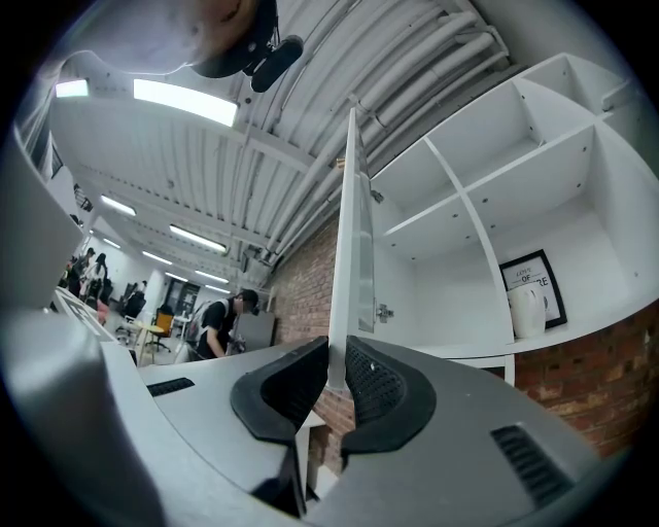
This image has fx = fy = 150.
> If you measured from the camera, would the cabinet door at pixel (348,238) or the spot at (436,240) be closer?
cabinet door at pixel (348,238)
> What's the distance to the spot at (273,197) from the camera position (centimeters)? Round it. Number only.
197
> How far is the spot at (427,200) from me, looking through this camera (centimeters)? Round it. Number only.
60
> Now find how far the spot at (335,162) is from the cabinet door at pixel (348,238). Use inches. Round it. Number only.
62
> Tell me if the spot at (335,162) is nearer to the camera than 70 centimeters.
No.
